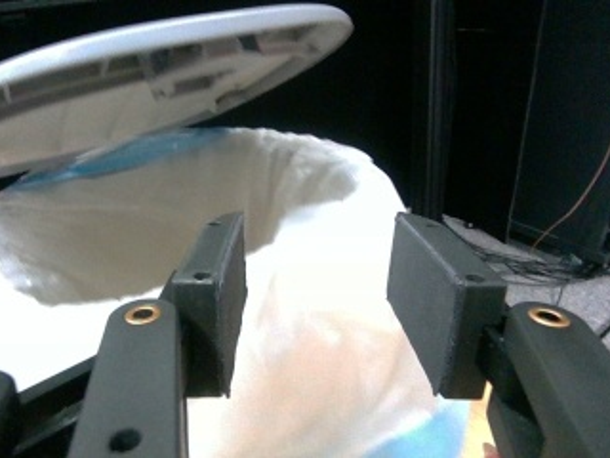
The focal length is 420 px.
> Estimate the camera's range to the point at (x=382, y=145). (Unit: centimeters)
139.6 cm
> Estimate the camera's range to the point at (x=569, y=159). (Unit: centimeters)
122.7 cm
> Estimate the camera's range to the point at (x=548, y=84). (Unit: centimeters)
116.6 cm
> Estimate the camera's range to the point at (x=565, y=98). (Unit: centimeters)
115.8 cm
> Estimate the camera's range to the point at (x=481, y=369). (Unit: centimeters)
7.8 cm
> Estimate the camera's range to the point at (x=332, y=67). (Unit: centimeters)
118.0 cm
